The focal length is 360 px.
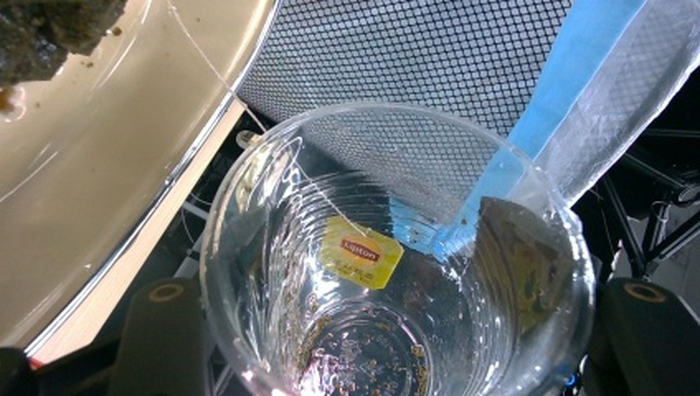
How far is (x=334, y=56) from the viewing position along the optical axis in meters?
0.20

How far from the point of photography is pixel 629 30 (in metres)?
0.14

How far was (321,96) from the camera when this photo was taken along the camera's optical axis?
0.21 m

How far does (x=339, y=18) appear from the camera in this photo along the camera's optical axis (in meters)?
0.18

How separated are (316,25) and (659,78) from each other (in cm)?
15.6

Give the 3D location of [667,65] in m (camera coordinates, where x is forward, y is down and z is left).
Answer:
(0.142, -0.053, -0.127)

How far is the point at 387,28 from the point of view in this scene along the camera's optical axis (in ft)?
0.59

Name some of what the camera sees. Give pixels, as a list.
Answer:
- tea tag [360, 251]
- clear plastic cup [397, 264]

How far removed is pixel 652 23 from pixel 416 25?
0.305 feet

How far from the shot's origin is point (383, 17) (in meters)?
0.18

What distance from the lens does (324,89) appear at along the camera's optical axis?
20.7 cm

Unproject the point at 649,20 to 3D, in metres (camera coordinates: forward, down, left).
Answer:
(0.137, -0.068, -0.115)

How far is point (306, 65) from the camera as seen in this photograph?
0.20m
